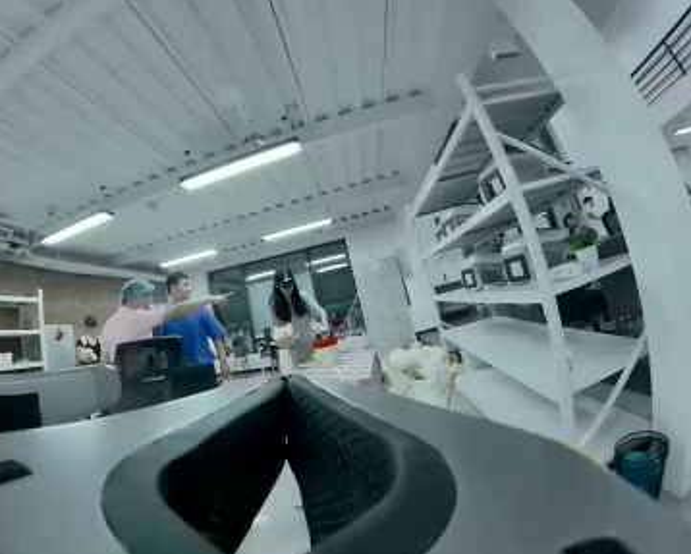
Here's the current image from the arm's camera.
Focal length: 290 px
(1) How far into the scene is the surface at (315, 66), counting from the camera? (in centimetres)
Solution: Roughly 190.0 centimetres.
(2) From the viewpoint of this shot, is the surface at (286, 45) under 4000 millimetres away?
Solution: yes
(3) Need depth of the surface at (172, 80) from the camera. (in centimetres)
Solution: About 155.7 centimetres.
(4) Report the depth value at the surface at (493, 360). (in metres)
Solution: Approximately 1.818 metres.
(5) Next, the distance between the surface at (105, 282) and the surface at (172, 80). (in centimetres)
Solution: About 428.1 centimetres apart.
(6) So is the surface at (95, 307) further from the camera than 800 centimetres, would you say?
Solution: no
